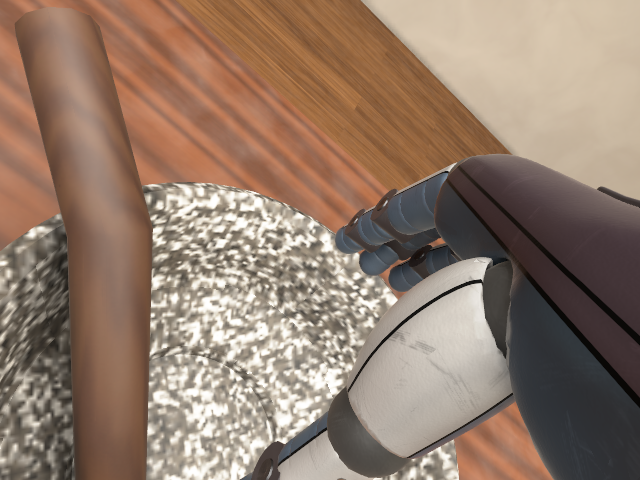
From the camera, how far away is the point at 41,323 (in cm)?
29.2

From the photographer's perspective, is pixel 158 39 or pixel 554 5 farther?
pixel 554 5

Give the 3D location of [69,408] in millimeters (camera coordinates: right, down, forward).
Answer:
(-174, 117, 324)

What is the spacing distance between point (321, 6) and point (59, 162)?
245.3 centimetres

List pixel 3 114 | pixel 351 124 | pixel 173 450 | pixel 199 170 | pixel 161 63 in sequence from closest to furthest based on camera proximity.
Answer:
pixel 173 450
pixel 3 114
pixel 199 170
pixel 161 63
pixel 351 124

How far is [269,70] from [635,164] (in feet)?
7.644

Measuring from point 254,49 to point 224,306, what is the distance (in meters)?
1.736

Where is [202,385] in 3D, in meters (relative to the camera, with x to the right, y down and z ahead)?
(-0.102, 0.126, 0.404)

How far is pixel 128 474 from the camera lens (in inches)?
11.55

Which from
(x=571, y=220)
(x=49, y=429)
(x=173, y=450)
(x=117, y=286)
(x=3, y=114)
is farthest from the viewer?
(x=3, y=114)

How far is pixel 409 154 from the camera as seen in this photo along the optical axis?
228.6 centimetres

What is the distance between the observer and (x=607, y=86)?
258.6 cm

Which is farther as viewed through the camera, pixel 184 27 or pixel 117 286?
pixel 184 27

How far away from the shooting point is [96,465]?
28.2cm

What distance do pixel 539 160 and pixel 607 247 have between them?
3.302m

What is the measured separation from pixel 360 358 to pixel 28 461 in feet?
0.985

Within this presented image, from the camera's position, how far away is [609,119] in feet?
8.865

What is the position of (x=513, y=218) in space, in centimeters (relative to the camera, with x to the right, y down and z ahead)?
(3.4, -0.4, 8.1)

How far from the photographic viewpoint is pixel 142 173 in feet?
1.529

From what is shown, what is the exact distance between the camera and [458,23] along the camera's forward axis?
8.568 feet

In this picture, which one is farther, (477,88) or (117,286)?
(477,88)

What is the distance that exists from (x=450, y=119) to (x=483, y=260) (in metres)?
2.835

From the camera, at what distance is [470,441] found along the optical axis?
578 millimetres
